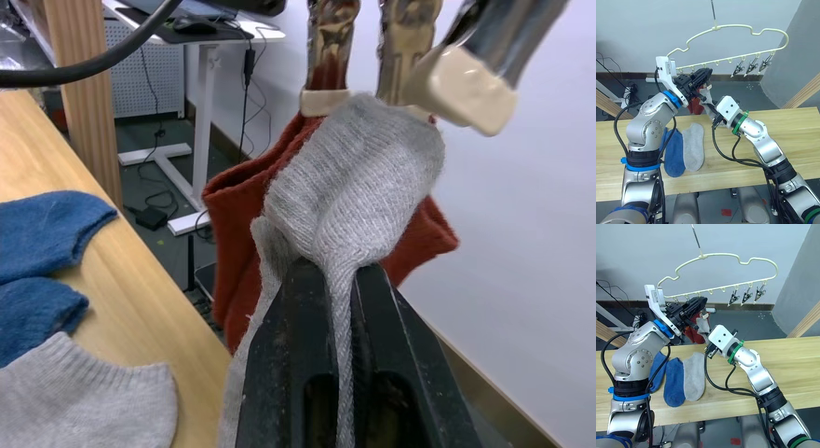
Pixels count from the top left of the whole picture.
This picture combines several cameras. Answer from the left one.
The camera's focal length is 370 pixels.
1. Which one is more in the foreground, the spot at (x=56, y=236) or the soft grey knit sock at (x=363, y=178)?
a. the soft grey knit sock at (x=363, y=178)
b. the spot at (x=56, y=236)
a
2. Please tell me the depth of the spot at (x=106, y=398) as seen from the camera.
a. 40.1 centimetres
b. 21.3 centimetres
b
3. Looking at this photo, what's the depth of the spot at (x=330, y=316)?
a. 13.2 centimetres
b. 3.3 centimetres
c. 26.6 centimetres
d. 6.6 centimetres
d
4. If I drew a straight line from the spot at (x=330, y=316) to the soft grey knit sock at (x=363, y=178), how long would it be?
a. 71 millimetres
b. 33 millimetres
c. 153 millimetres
b
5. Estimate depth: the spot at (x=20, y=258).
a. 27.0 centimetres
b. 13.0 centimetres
a
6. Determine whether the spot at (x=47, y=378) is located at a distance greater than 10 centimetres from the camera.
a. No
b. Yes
b
